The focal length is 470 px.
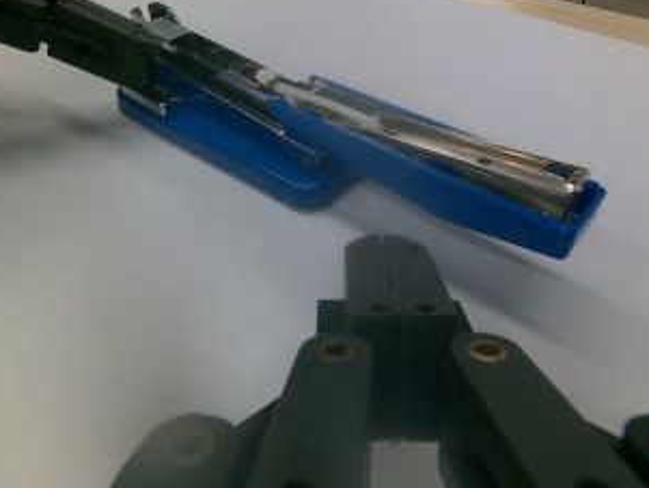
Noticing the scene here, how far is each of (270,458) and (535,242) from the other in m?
0.102

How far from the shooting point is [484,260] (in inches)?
6.11

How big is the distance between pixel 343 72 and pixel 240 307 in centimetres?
15.5

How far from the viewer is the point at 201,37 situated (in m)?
0.208

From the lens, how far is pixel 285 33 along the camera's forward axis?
0.286 metres

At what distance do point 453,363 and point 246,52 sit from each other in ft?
0.815

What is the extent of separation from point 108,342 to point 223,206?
0.210ft

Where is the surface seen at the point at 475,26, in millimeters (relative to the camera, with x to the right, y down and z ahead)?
(92, -132, 282)

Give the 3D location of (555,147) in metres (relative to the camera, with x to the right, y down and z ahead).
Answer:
(0.099, -0.041, 0.197)

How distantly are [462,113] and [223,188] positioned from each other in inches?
4.57

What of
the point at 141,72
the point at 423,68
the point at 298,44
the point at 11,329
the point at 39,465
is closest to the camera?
the point at 39,465

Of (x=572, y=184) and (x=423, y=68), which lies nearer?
(x=572, y=184)

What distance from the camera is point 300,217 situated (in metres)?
0.174

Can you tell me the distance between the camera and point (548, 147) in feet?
0.646

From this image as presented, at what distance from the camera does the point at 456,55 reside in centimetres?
25.8

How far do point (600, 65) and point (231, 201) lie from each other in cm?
20.9

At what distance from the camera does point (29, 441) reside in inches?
4.81

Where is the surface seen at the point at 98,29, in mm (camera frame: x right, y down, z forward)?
(-91, -86, 190)

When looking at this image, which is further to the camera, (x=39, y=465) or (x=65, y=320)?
(x=65, y=320)

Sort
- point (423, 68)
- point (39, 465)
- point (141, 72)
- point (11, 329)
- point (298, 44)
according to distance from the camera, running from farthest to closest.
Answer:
point (298, 44)
point (423, 68)
point (141, 72)
point (11, 329)
point (39, 465)

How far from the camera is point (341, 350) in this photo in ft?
0.225

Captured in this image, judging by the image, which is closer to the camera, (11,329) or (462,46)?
(11,329)

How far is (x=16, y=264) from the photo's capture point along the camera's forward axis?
16.5cm
